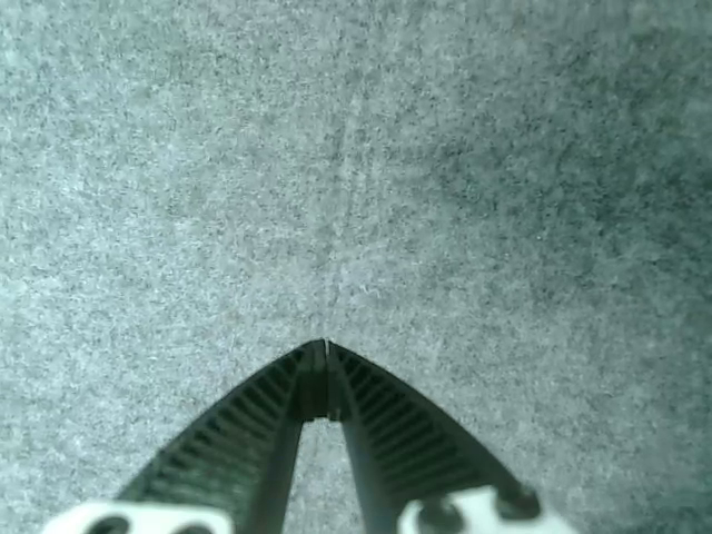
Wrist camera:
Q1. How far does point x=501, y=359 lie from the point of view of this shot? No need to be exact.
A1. 20 centimeters

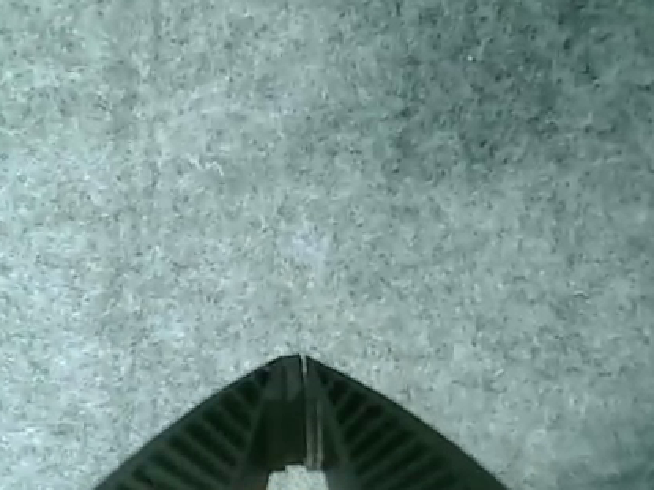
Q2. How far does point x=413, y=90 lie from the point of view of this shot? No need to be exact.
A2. 17 centimeters

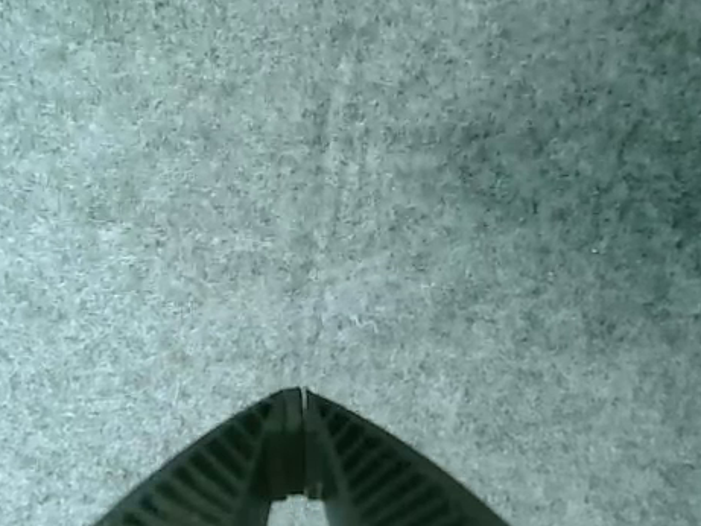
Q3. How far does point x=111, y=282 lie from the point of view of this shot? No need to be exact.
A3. 21 centimeters

